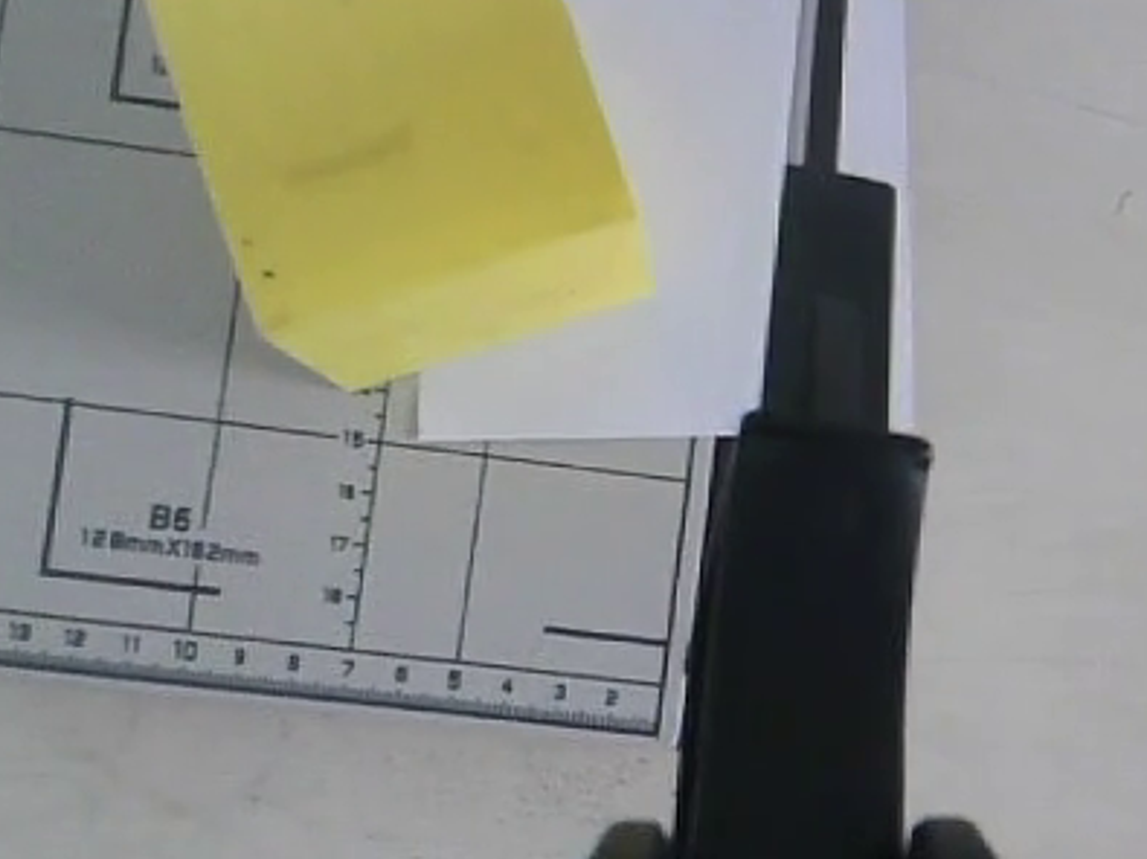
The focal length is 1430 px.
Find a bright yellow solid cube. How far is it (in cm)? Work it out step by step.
Pixel: (425, 201)
Edge pixels: (210, 186), (585, 61)
Size in the image = √((585 − 210)² + (186 − 61)²) = 395 px
Actual size ≈ 5.9 cm
Depth = focal length × actual size / size in the image = 1430 × 5.9 / 395 = 21.4 cm
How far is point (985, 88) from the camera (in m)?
0.325
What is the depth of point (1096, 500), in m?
0.322
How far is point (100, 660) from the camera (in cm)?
27.1
